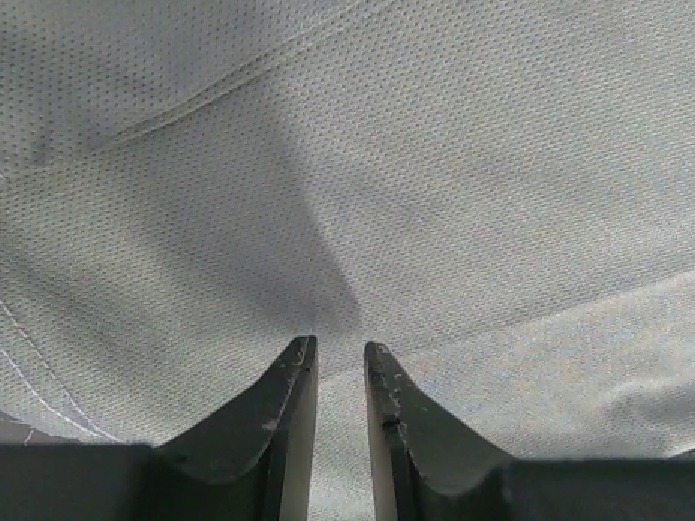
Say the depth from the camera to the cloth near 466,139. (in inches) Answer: 5.3 in.
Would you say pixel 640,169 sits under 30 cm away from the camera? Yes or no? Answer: Yes.
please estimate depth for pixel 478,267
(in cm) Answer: 15.6 cm.
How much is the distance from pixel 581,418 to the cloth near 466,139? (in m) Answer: 0.119 m.
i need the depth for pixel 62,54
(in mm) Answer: 111 mm.
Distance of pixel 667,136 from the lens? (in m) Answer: 0.143 m.
